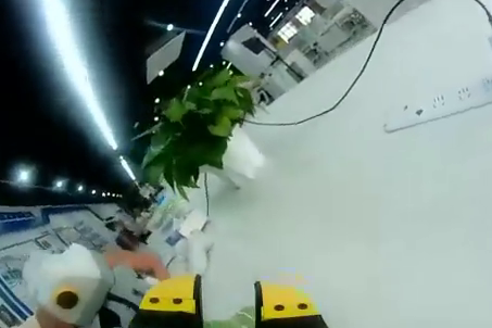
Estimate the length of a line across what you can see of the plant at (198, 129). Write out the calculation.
Physical size ≈ 18.1 cm
Opposite edges: (166, 104), (225, 151)
Apparent size = sqrt((225 - 166)^2 + (151 - 104)^2) = 75 px
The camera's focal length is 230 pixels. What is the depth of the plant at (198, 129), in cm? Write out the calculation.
Depth = focal length * physical size / apparent size = 230 * 18.1 / 75 = 55.5 cm
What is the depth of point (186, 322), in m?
0.064
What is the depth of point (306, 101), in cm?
74.3
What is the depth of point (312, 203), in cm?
32.7
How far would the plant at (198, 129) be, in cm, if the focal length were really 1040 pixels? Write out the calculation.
Depth = focal length * physical size / apparent size = 1040 * 18.1 / 75 = 251.0 cm
